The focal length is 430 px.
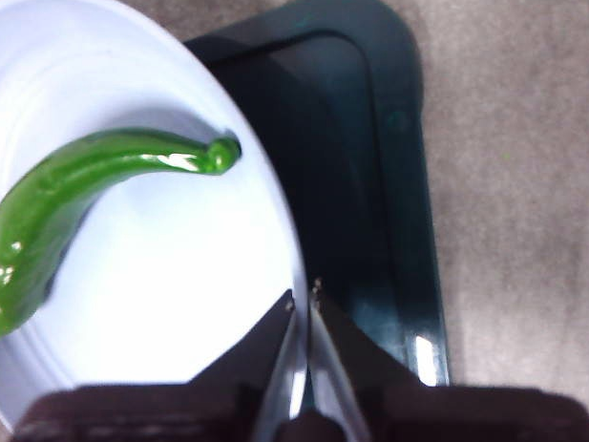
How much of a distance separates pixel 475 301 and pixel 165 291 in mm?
118

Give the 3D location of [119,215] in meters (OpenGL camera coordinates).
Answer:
(-0.072, 0.002, -0.180)

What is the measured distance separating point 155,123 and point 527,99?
0.394ft

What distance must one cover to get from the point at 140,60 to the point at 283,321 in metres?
0.100

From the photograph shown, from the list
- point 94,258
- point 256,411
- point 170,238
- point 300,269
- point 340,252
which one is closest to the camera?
point 256,411

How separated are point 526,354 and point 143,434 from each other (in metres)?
0.111

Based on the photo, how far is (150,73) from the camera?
14.6 centimetres

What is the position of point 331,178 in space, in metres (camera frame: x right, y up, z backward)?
(0.012, 0.014, -0.140)

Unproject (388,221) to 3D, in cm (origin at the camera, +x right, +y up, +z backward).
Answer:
(2.9, 0.0, -13.2)

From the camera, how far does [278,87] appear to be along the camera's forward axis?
143 millimetres

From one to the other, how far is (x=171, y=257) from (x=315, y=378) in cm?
8.2

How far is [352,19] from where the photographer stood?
0.407 ft

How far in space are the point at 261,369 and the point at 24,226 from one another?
0.130 meters

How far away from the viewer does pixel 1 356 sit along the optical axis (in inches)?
8.42

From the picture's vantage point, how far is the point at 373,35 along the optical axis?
12.2 centimetres

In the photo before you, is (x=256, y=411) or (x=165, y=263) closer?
(x=256, y=411)

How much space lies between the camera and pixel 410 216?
0.127 metres

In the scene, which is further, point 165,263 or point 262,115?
point 165,263

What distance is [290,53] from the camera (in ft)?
0.455

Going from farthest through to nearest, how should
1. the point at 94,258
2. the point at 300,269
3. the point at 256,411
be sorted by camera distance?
the point at 94,258, the point at 300,269, the point at 256,411

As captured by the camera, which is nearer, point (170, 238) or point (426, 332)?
point (426, 332)

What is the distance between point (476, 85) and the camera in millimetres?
118

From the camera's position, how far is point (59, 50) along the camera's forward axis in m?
0.157
